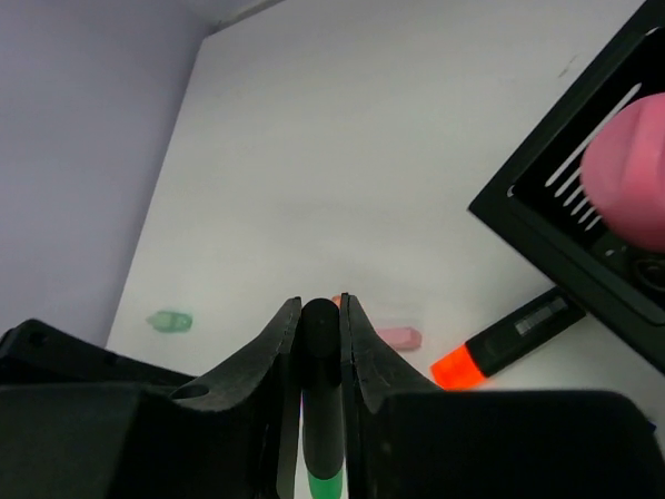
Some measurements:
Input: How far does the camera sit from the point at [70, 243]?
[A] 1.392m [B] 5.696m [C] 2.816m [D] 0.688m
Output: D
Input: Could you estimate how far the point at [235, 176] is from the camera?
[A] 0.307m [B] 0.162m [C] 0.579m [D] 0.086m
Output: C
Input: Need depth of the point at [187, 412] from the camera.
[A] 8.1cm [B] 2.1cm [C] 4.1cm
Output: C
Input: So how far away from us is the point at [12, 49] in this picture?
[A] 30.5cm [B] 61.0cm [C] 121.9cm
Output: B
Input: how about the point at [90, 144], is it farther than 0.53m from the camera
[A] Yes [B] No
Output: A
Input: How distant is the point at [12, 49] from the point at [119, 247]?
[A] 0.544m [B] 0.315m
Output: B
